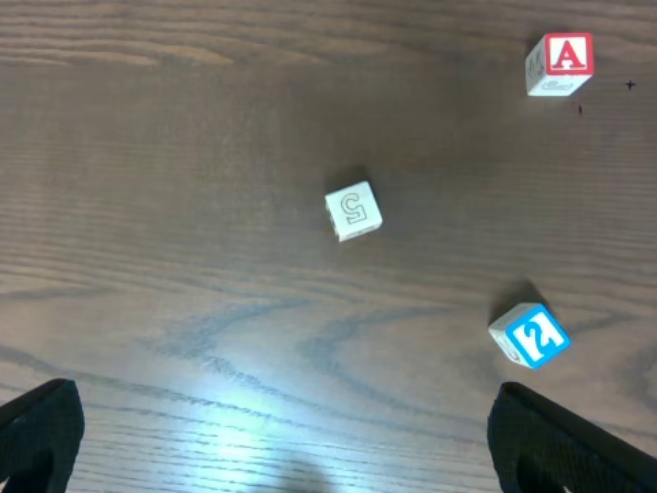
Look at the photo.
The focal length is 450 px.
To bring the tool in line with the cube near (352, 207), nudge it right.
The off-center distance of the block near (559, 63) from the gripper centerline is 18.2cm to the right.
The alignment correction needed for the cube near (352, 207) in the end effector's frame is 4.7cm to the right and 3.3cm down.
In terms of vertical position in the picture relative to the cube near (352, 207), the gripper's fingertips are further down.
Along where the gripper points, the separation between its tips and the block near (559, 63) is 24.2cm.
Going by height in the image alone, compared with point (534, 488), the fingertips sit higher.
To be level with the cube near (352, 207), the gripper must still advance 20.3cm.
